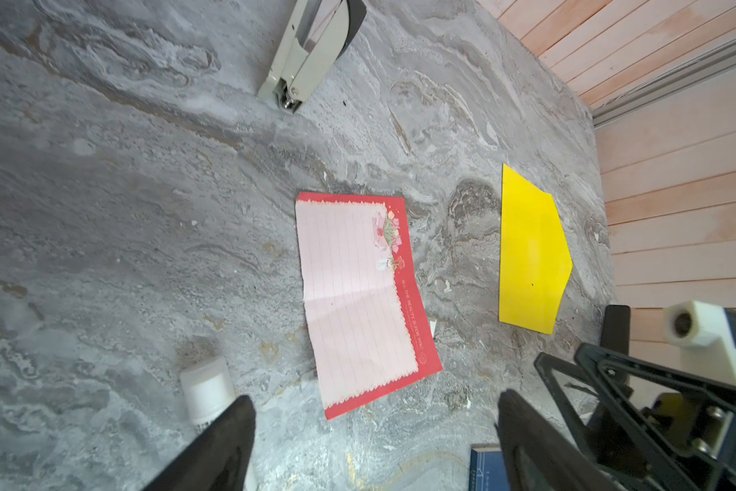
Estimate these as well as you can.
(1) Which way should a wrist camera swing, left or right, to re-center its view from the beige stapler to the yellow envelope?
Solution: right
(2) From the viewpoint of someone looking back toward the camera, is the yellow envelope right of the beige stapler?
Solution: no
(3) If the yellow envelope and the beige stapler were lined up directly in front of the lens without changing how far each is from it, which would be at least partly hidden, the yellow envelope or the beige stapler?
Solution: the yellow envelope
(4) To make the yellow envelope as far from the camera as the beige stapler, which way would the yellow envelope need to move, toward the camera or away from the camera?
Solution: toward the camera
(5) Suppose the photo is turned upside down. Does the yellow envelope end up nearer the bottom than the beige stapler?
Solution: no
